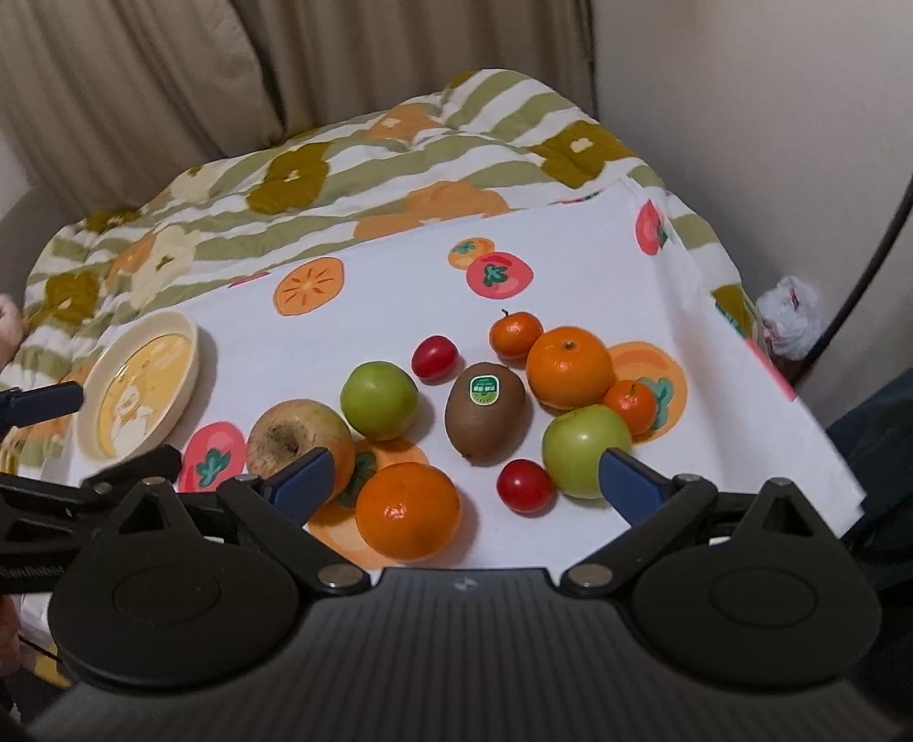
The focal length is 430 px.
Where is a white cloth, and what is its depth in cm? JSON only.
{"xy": [571, 229], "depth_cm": 40.6}
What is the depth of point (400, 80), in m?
1.171
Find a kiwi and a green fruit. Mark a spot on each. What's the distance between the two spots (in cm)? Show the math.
Kiwi: at (485, 417), depth ≈ 25.7 cm
Green fruit: at (378, 400), depth ≈ 26.6 cm
Gap across the image ≈ 6.8 cm
Depth gap = 26.6 - 25.7 = 0.9 cm
Straight-line distance = √(gap across the image² + depth gap²) = √(6.8² + 0.9²) = 6.9 cm
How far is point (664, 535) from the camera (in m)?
0.066
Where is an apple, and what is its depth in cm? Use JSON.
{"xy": [297, 437], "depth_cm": 24.1}
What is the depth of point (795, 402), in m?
0.189
